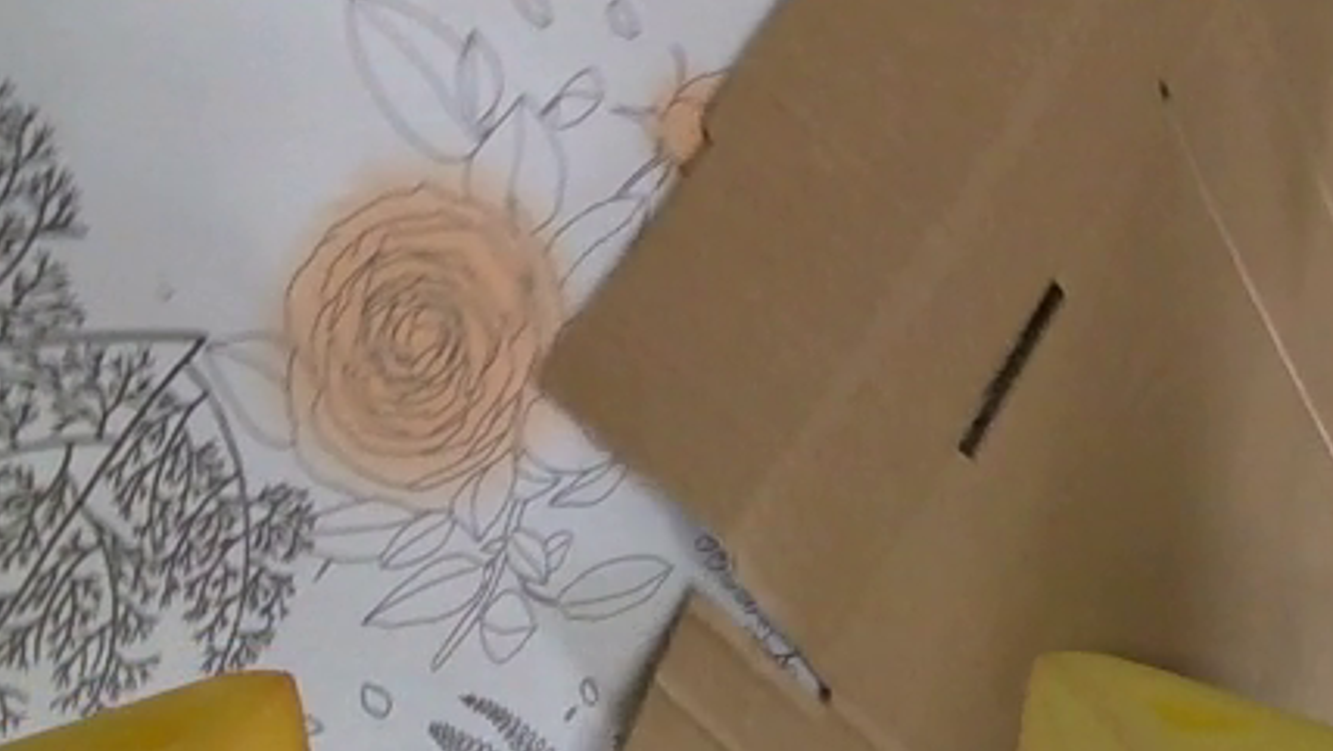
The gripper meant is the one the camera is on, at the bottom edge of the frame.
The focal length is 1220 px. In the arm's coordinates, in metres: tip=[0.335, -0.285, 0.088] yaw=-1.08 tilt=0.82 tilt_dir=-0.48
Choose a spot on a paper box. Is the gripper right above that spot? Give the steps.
Paper box: pixel (1072, 294)
Where the gripper would land: (281, 556)
Error right in the picture ≈ 0.155 m
Error up in the picture ≈ 0.026 m
Picture right, in the arm's axes = (cos(yaw), sin(yaw)) = (cos(-1.08), sin(-1.08)) = (0.471, -0.882)
Picture up, in the arm's axes = (-sin(yaw), cos(yaw)) = (0.882, 0.471)
Move = error right × picture right + error up × picture up = 0.155 × (0.471, -0.882) + 0.026 × (0.882, 0.471) = (0.096, -0.124) m
New position = tip + move = (0.335, -0.285) + (0.096, -0.124) = (0.431, -0.409) m
Length of the move = √(0.096² + (-0.124)²) = 0.157 m
Lined up (within 0.02 m)? 0.157 ≥ 0.02, so no
